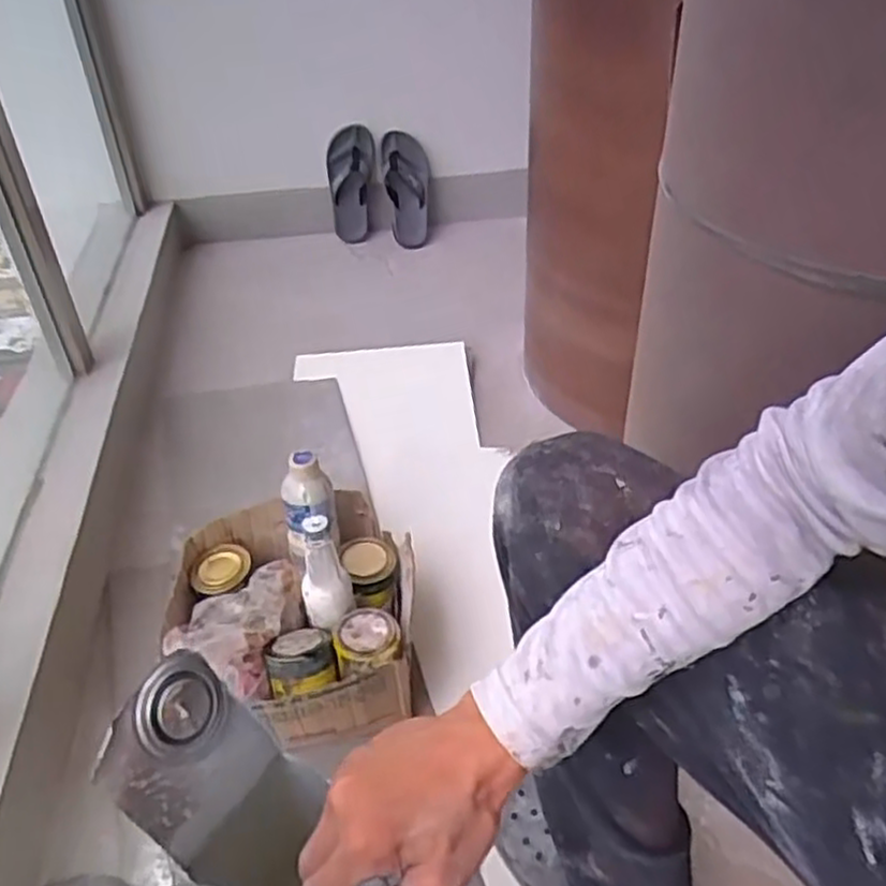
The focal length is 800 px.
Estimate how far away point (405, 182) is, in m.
1.752
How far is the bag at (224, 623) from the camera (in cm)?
86.5
